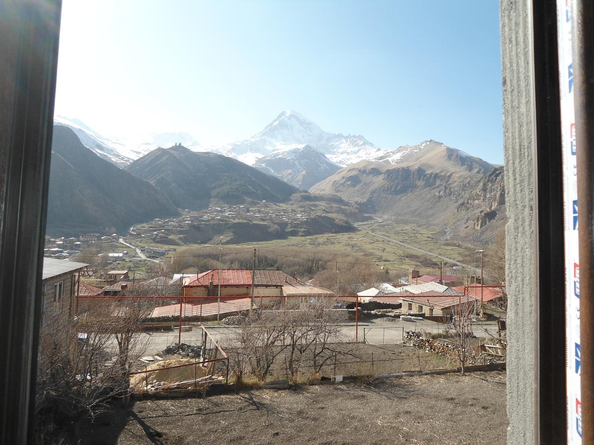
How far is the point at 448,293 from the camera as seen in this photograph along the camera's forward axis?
2172cm

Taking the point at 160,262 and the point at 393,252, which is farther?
the point at 393,252

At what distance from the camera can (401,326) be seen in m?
20.0

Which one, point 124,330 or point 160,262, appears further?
point 160,262

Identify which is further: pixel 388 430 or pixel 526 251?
pixel 388 430

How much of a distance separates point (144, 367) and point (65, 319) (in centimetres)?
568

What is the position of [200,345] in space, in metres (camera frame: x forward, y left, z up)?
(14.59, 3.89, -4.94)

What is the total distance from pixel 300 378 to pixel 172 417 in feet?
11.3

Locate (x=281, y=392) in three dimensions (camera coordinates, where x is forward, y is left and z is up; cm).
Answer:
(806, 35, -378)

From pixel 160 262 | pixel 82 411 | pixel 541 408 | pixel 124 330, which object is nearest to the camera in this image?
pixel 541 408

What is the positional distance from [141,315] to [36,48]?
26.7 feet

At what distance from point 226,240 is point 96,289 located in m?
51.3

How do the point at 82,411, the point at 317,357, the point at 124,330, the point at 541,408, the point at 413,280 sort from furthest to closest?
the point at 413,280
the point at 317,357
the point at 124,330
the point at 82,411
the point at 541,408

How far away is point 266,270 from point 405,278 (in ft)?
72.4

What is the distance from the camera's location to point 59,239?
2004 inches

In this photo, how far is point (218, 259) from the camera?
50.1 m

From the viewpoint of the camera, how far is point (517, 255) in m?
0.76

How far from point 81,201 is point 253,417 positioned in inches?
2983

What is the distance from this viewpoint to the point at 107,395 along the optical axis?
18.1ft

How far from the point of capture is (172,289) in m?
27.6

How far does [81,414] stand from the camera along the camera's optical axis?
5.28 m

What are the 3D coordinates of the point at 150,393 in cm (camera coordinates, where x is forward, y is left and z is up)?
(741, 299, -350)

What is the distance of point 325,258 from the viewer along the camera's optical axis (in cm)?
5294
